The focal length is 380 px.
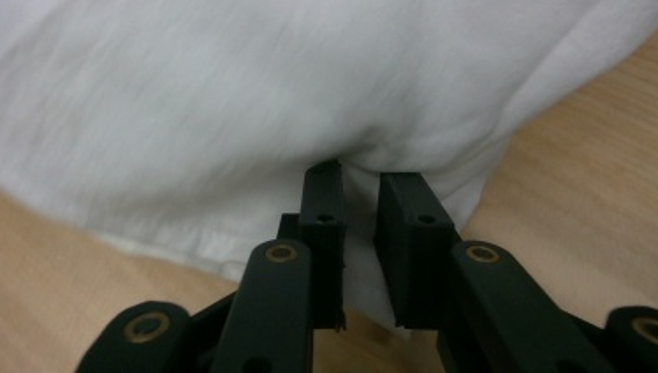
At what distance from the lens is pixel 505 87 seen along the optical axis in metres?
0.109

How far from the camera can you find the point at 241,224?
12.7cm

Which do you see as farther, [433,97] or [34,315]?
[34,315]

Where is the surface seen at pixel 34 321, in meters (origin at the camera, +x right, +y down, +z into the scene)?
(-0.108, 0.049, 0.138)

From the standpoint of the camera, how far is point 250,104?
129 mm

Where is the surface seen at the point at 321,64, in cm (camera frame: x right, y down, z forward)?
(-0.3, -4.0, 12.5)

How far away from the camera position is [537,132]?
127mm

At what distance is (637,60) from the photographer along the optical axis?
0.134 m

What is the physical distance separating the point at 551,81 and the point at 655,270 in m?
0.064

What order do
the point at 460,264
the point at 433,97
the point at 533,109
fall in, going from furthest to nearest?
1. the point at 533,109
2. the point at 433,97
3. the point at 460,264

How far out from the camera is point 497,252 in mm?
72

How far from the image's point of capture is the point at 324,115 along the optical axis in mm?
119

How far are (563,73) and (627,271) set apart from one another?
2.47 inches

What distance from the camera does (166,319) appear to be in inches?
2.38

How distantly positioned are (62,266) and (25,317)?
21 mm

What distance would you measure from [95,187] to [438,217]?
0.115 metres

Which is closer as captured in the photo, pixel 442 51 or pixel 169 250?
pixel 442 51

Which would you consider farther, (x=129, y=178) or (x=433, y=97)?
(x=129, y=178)

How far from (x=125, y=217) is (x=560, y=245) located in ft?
0.472

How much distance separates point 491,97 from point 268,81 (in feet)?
0.230

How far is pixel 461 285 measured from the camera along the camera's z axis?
68 millimetres

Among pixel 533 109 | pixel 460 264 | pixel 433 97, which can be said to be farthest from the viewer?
pixel 533 109

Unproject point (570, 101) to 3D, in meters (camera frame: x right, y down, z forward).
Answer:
(0.082, -0.029, 0.129)
